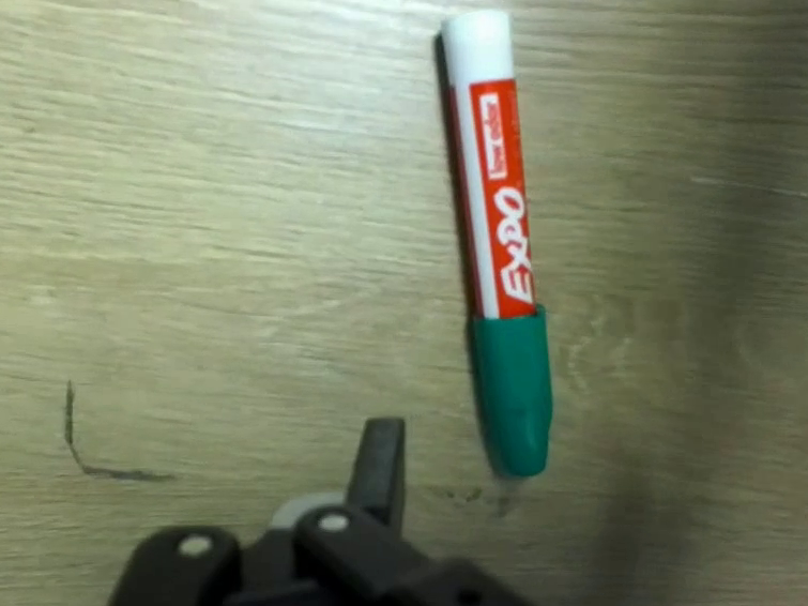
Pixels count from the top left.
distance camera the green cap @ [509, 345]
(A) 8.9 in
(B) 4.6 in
(A)
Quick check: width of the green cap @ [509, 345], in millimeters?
21 mm.
